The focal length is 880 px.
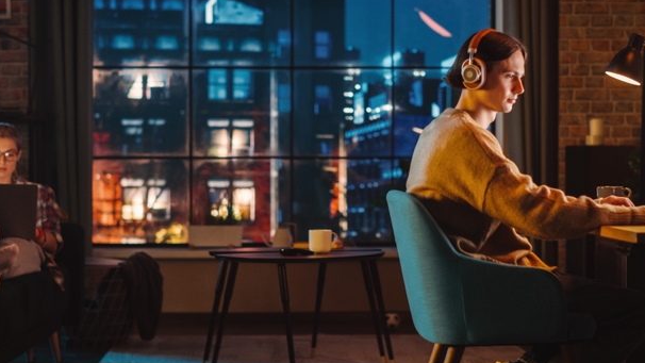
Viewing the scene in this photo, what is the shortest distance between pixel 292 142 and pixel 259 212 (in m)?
0.93

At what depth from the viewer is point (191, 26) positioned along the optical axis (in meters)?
5.70

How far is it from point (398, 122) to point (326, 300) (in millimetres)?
1521

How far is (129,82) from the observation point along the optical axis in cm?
683

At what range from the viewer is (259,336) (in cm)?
489

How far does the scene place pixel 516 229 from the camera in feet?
8.23

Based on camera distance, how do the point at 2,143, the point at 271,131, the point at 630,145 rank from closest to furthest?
the point at 2,143 < the point at 630,145 < the point at 271,131

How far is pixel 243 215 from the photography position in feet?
20.5

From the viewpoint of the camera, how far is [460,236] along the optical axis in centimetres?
250

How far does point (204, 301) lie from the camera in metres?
5.40

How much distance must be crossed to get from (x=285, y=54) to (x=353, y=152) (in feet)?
4.97

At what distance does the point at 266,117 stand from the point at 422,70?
133 cm

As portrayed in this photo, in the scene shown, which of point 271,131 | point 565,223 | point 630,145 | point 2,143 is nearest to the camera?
point 565,223

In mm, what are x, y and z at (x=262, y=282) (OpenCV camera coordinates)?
(-370, 623, 5432)

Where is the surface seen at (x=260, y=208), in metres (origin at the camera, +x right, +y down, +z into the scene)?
(-0.45, 0.19, 6.39)

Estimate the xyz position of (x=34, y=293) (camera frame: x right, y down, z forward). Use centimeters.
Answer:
(-121, 47, 371)

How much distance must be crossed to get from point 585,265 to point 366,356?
4.24 ft

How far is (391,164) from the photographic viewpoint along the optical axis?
19.0 ft

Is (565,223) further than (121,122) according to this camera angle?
No

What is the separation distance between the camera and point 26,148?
17.2 ft

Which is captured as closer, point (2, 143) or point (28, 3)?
point (2, 143)

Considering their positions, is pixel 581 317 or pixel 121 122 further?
pixel 121 122

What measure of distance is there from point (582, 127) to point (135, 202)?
299 cm
